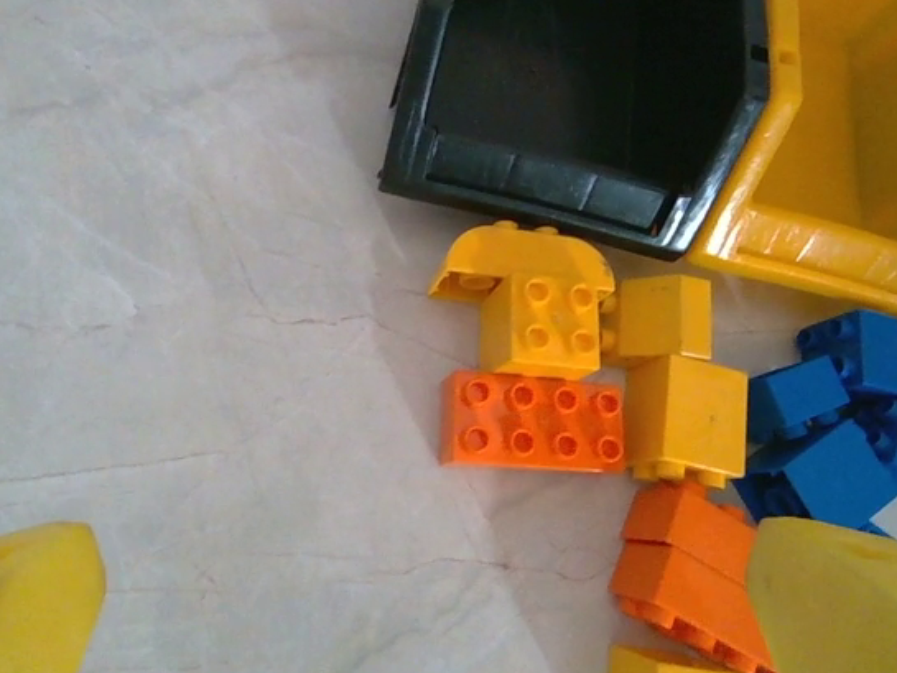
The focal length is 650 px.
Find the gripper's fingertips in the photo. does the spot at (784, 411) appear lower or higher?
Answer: higher
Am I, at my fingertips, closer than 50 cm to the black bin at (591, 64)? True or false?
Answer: true
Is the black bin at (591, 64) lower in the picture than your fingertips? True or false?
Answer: false
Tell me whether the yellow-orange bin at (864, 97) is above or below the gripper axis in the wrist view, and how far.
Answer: up: 2.8 cm
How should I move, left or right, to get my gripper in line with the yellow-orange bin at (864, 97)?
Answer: right
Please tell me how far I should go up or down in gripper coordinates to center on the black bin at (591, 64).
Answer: up: 4.4 cm
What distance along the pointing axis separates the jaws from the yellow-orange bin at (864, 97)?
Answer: 26.6 cm
